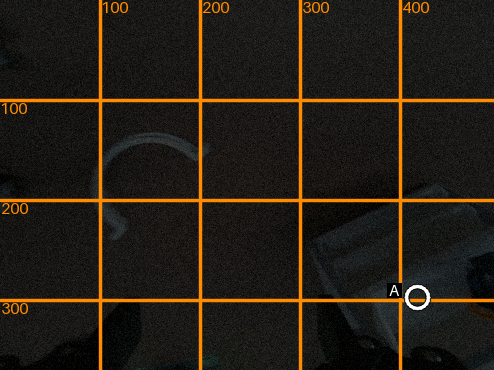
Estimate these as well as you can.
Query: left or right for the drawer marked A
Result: right
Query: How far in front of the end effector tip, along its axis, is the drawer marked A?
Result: 0.245 meters
